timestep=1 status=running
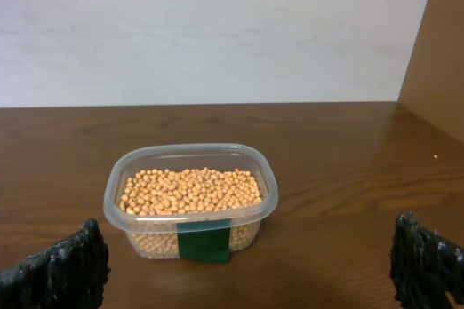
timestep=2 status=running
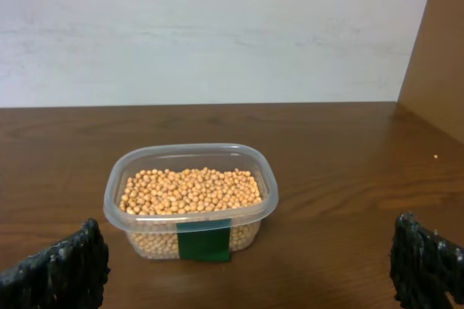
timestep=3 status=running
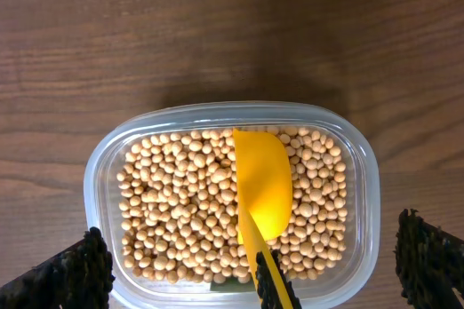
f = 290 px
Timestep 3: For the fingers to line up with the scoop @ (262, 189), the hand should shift 0.9 cm right.
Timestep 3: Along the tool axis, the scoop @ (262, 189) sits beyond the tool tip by 5.1 cm.
